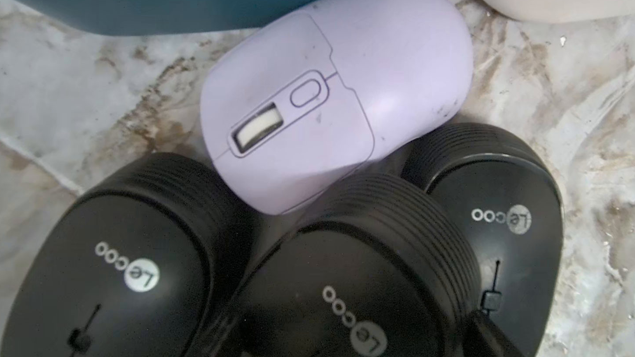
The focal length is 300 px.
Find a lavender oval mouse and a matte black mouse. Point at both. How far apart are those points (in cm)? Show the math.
Lavender oval mouse: at (349, 77), depth ≈ 9.0 cm
Matte black mouse: at (139, 263), depth ≈ 8.8 cm
Gap across the image ≈ 8.2 cm
Depth gap = 9.0 − 8.8 = 0.2 cm
Straight-line distance = √(gap across the image² + depth gap²) = √(8.2² + 0.2²) = 8.2 cm
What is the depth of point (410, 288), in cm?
7.2
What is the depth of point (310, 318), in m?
0.08
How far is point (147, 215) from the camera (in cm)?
9.0
